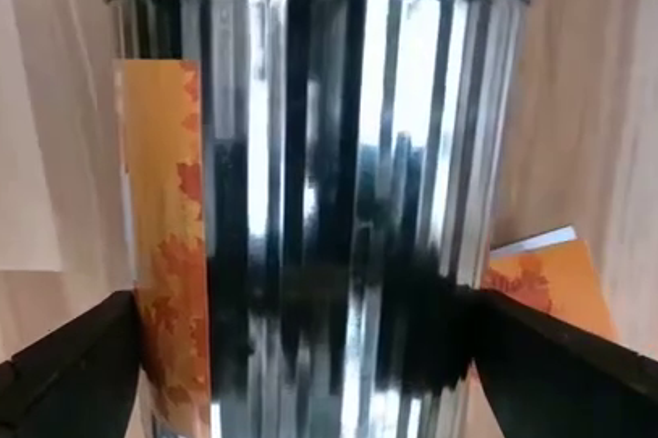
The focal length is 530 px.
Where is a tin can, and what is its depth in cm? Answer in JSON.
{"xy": [316, 222], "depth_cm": 7.4}
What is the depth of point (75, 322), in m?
0.09
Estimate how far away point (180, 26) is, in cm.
7.2
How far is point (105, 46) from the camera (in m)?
0.13
